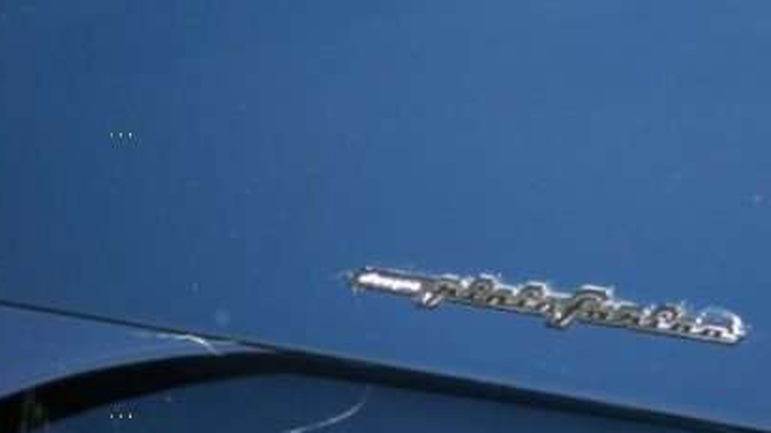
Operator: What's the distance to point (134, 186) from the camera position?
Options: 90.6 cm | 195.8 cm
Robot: 90.6 cm
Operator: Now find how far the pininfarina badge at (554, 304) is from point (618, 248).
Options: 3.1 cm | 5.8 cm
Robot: 3.1 cm
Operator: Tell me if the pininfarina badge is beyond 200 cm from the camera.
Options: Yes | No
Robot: No
